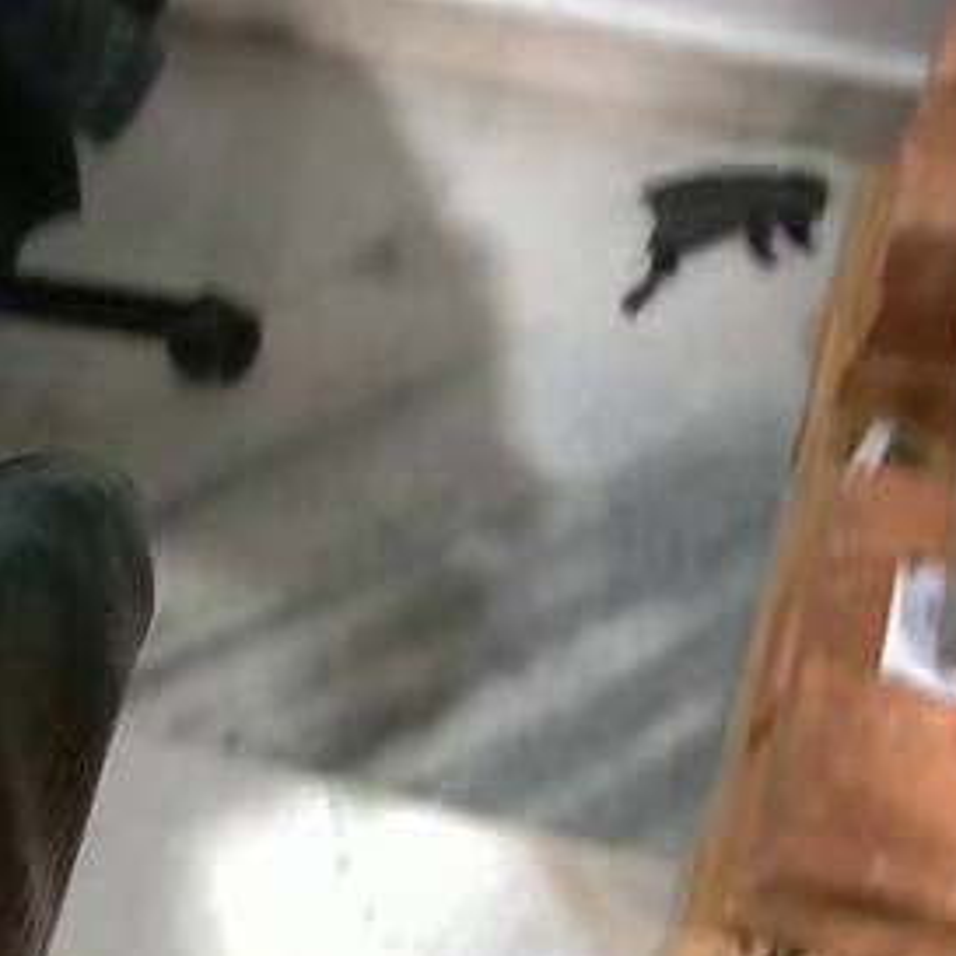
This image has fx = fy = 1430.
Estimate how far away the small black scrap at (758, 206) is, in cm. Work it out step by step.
Actual size ~ 12.5 cm
Edges: (648, 248), (825, 182)
Size in pixels = sqrt((825 - 648)**2 + (248 - 182)**2) = 189 px
Distance from the camera = focal length * actual size / size in pixels = 1430 * 12.5 / 189 = 94.6 cm
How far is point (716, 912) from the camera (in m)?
0.727
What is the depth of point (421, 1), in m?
0.915
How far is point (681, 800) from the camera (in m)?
0.765
